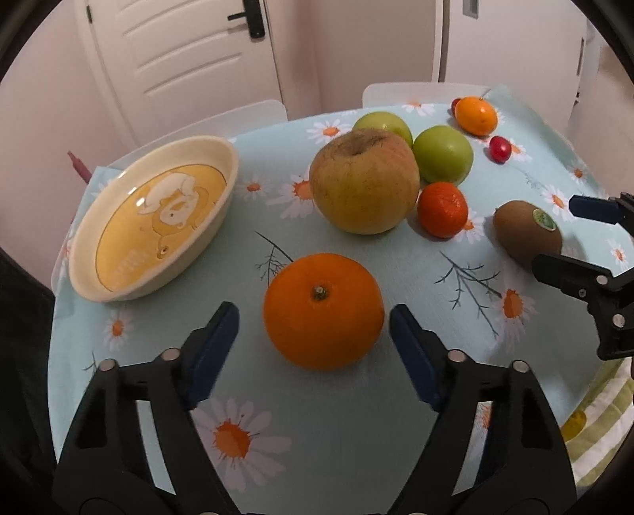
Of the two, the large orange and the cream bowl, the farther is the cream bowl.
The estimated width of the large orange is 0.05m.
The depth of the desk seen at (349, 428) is 0.10m.
